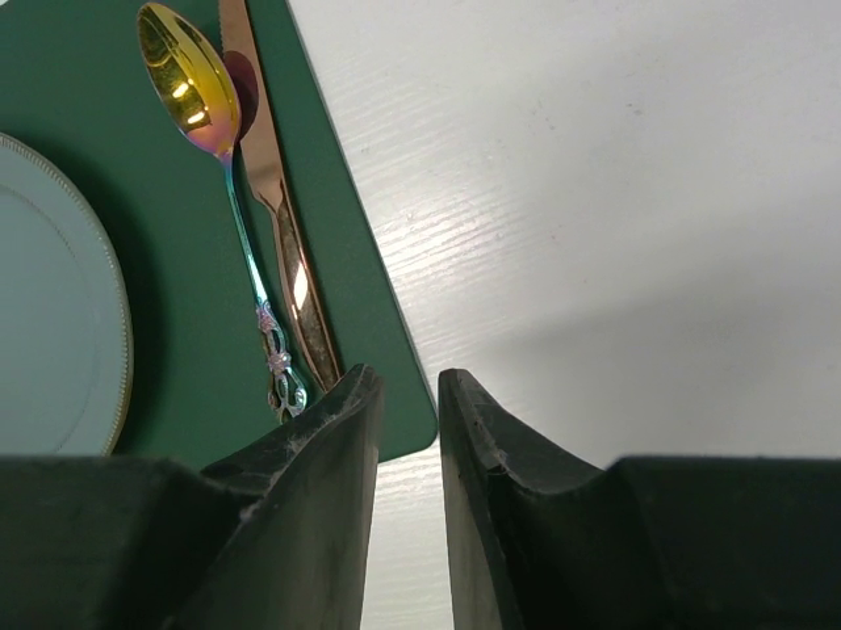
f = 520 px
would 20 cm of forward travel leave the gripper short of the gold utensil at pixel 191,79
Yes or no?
no
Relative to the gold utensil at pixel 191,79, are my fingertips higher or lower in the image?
The fingertips are lower in the image.
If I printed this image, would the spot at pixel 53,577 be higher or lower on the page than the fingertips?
The spot at pixel 53,577 is lower in the image.
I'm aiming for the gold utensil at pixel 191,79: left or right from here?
Confirmed: left.
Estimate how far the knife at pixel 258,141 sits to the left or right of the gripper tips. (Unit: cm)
Roughly 7.4 cm left.
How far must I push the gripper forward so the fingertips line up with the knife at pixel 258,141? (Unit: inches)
5.4 in along the approach axis.
